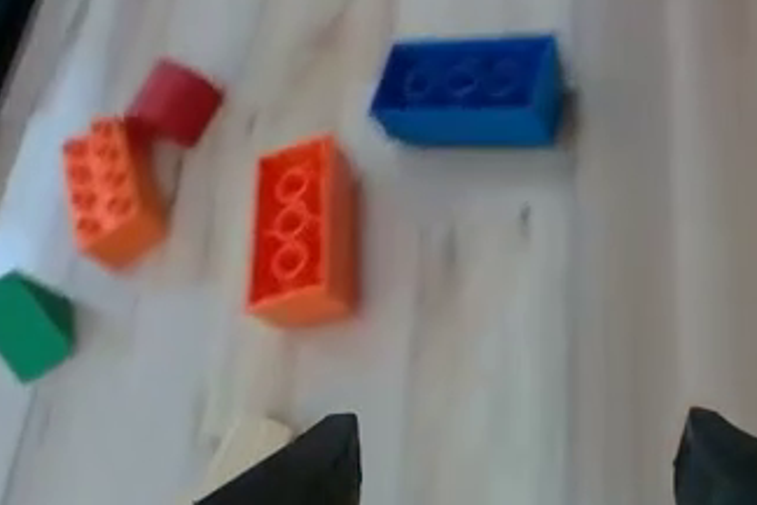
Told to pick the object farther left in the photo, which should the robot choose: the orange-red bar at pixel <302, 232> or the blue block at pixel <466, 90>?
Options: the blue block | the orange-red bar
the orange-red bar
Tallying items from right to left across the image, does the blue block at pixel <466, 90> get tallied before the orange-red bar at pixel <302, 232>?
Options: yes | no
yes
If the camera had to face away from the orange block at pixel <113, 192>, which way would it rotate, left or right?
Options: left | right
right
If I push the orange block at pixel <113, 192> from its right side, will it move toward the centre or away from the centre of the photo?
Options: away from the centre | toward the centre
away from the centre
